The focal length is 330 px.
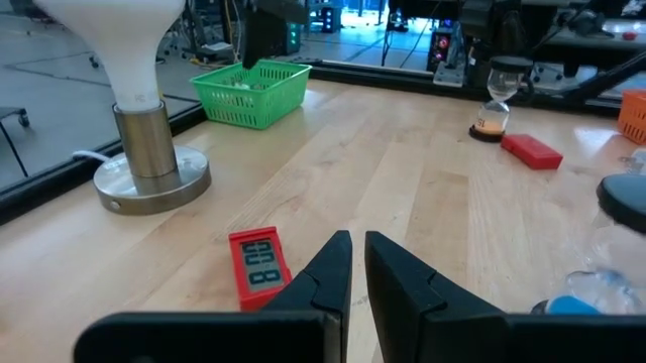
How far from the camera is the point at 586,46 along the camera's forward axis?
29.70 inches

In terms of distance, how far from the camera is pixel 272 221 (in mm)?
272

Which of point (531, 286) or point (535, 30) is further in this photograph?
point (535, 30)

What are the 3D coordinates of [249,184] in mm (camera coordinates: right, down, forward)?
(-74, -1, 320)

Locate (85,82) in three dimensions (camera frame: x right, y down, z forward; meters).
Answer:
(-2.386, -1.021, 3.211)

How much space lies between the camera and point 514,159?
0.38m

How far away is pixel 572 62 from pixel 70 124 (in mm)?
2933

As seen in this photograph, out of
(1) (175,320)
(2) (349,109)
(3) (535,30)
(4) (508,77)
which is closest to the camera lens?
(1) (175,320)

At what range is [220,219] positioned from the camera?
272 mm

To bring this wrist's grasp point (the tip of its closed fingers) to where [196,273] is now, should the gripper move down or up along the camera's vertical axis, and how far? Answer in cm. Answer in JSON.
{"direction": "down", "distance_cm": 4.1}

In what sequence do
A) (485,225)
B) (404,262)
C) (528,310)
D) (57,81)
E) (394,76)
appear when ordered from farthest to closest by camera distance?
1. (57,81)
2. (394,76)
3. (485,225)
4. (528,310)
5. (404,262)

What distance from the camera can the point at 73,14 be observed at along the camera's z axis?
0.20 m

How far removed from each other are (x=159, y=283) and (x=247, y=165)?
16.4cm

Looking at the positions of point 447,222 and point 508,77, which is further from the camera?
point 508,77

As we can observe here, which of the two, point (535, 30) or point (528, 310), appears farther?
point (535, 30)

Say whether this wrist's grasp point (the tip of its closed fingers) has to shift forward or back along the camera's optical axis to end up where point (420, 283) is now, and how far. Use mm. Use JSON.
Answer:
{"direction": "back", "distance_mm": 40}

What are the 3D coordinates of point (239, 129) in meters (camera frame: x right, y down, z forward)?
(-0.113, -0.073, 0.432)

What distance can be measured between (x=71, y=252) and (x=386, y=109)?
42.9 cm

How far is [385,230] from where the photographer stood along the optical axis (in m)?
0.27

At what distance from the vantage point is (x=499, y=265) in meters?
0.24

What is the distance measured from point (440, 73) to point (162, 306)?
602 millimetres

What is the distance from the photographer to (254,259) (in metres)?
0.22

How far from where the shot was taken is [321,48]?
4.20 m

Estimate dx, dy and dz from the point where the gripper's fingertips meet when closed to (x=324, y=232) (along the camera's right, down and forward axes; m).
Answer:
(-0.011, 0.019, 0.153)

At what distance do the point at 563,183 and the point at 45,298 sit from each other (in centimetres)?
44.9

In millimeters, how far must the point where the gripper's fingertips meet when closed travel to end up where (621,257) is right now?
134

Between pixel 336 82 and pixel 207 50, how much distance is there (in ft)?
11.95
